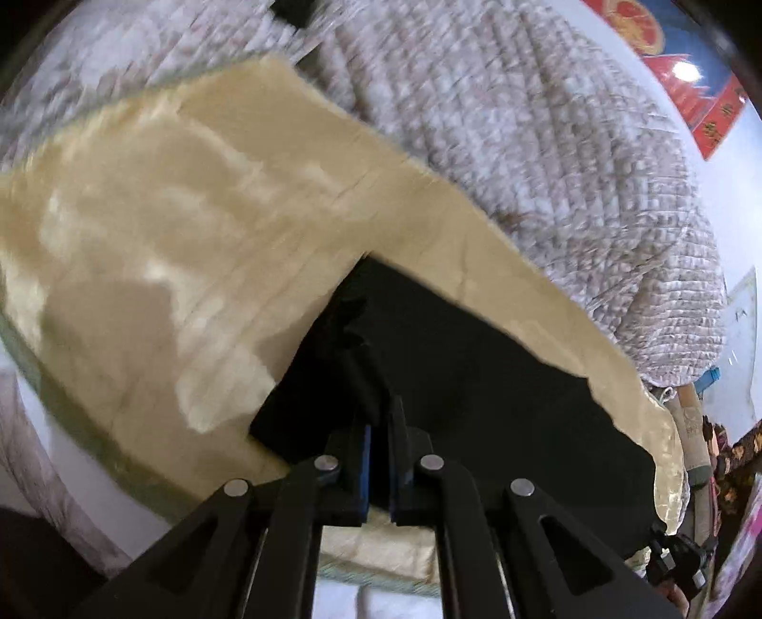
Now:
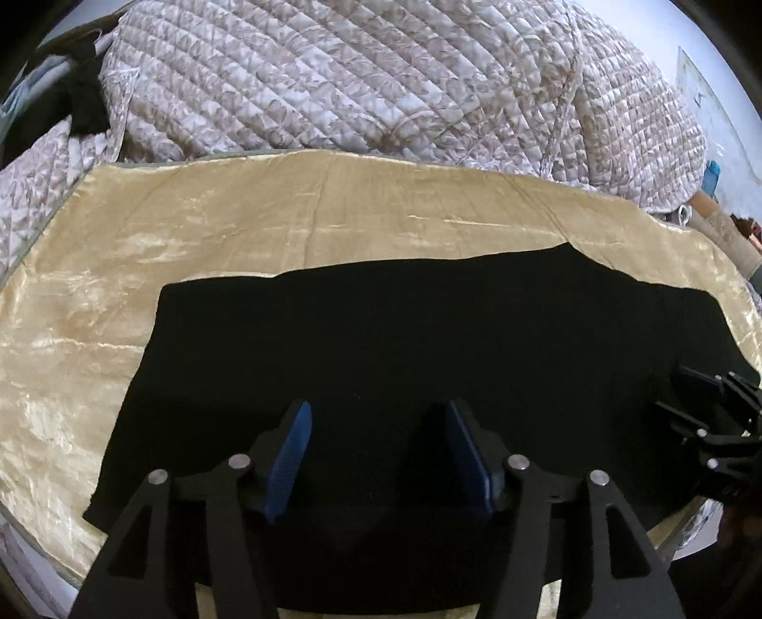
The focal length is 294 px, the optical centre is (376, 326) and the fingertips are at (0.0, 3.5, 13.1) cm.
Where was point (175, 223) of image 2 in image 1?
[349, 181]
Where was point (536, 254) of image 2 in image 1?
[568, 376]
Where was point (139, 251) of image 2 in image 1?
[314, 182]
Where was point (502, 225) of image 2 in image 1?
[557, 342]
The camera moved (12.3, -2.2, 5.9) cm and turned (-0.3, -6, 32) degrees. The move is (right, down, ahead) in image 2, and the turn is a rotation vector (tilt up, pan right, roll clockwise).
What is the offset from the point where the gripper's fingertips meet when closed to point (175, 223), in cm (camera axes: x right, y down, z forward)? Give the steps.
Same point in image 1: (349, 181)
Lens distortion: too large to triangulate
Depth by eye ≈ 23.0 cm
Right of the camera ≈ -20.1 cm
Down from the camera ≈ -10.4 cm
Offset = (right, down, depth) − fingertips = (-20.1, -10.4, 23.0) − (0.0, 3.5, 13.1) = (-20.1, -13.9, 9.9) cm
Between the fingers? no
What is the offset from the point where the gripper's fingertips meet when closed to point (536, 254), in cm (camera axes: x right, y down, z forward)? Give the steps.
Same point in image 1: (568, 376)
Lens distortion: too large to triangulate
Depth by eye ≈ 20.7 cm
Right of the camera ≈ 12.9 cm
Down from the camera ≈ -5.9 cm
Offset = (right, down, depth) − fingertips = (12.9, -5.9, 20.7) − (0.0, 3.5, 13.1) = (12.9, -9.4, 7.6) cm
Between the fingers? no
